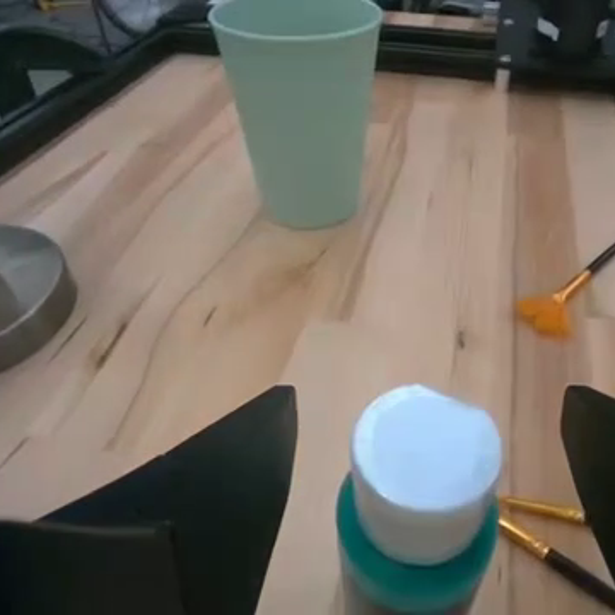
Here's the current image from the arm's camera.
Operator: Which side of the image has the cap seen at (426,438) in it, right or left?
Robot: right
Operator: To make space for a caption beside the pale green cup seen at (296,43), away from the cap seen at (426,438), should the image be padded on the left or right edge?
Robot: left
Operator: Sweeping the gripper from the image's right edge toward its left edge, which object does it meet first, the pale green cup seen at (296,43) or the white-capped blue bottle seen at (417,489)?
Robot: the white-capped blue bottle
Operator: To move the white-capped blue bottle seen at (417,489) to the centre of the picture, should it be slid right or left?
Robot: left
